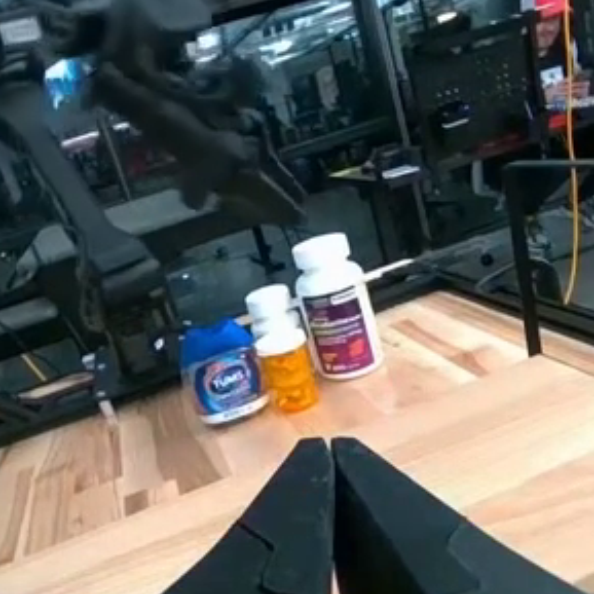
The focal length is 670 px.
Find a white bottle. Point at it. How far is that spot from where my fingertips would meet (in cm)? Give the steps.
Where the fingertips would meet: at (338, 465), depth ≈ 10.9 cm
White bottle: at (340, 327), depth ≈ 60.6 cm
Ahead = object depth - fingertip depth = 60.6 - 10.9 = 49.7 cm
Right of the fingertips ≈ 5.0 cm
Down from the fingertips ≈ -4.0 cm
Distance = sqrt(ahead^2 + right^2 + down^2) = sqrt(49.7^2 + 5.0^2 + (-4.0)^2) = 50.1 cm
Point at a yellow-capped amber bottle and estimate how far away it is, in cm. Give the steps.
Pixel: (282, 348)
Edges: (276, 327), (297, 411)
Apparent size = sqrt((297 - 276)^2 + (411 - 327)^2) = 87 px
True size ≈ 7.6 cm
Depth = focal length * true size / apparent size = 670 * 7.6 / 87 = 58.5 cm
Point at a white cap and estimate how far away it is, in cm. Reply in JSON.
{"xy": [323, 249], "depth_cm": 60.0}
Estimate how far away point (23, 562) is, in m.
0.393
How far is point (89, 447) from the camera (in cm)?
64.3
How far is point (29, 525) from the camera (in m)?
0.526
